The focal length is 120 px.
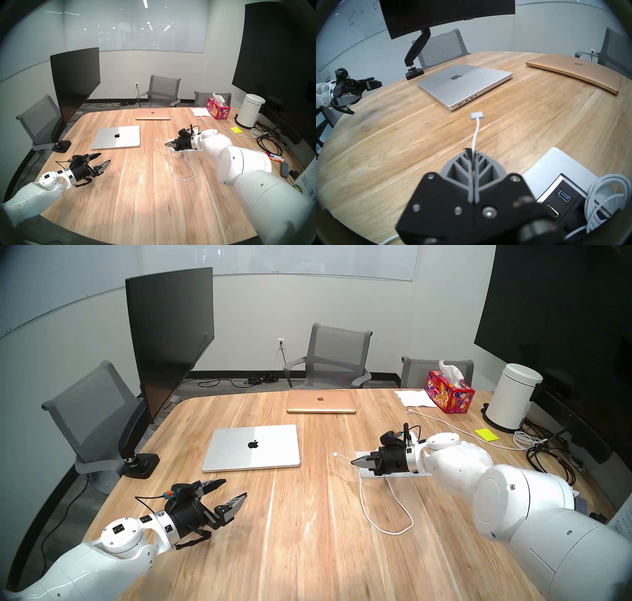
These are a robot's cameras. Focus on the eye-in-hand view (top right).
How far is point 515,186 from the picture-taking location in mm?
67

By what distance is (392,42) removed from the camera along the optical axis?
4.490ft

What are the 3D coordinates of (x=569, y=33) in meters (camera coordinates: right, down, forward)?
(1.513, -1.346, 1.456)

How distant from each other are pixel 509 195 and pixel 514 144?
12.2cm

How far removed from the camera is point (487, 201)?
0.057m

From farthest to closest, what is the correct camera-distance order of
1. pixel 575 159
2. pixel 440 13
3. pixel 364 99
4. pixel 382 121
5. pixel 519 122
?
1. pixel 364 99
2. pixel 440 13
3. pixel 382 121
4. pixel 519 122
5. pixel 575 159

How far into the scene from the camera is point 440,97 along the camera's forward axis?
12.23 inches

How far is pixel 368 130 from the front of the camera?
0.295 metres

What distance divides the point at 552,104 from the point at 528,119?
2.75 inches

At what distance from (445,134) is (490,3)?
2.605 ft

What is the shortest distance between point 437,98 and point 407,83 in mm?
372

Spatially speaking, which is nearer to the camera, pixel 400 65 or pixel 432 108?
pixel 432 108

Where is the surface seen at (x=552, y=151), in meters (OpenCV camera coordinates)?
(0.109, 0.043, 0.152)

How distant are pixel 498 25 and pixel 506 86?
2385mm

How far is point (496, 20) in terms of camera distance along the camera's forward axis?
6.345ft

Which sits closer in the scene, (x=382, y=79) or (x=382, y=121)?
(x=382, y=121)

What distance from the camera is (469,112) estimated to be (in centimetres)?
26.1

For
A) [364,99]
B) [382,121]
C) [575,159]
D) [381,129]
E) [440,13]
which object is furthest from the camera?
[364,99]

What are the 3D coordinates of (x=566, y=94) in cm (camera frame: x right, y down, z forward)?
(21.0, -5.8, 24.4)

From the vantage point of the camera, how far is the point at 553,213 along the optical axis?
0.097 meters

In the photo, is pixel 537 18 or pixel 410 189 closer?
pixel 410 189

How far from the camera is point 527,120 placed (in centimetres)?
20.8

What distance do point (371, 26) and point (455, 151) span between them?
6.392ft
